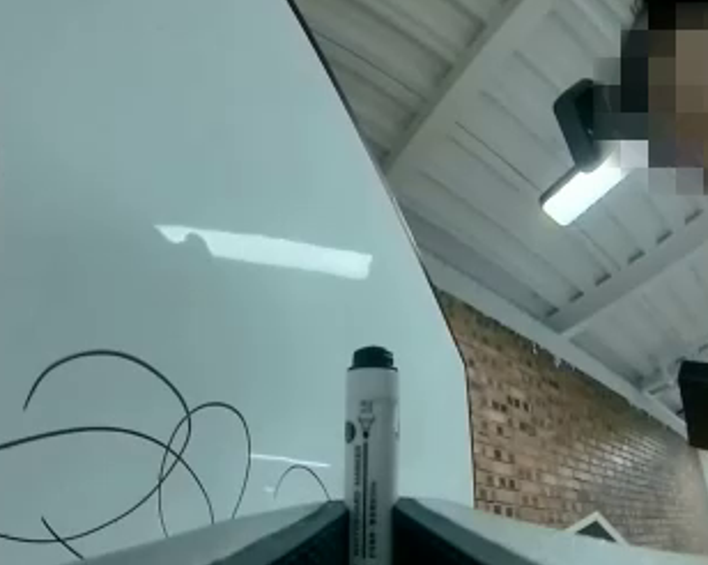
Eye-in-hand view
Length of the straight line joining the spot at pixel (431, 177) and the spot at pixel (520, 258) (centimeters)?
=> 85.1 centimeters.
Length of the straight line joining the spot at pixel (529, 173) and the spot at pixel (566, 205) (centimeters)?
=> 45.7 centimeters.
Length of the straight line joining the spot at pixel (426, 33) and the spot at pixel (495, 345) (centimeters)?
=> 158.5 centimeters.
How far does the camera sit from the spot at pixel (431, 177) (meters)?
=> 1.862 meters.
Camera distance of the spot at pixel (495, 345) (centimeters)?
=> 180.9 centimeters.
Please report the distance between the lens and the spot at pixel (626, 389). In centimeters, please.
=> 265.6 centimeters.
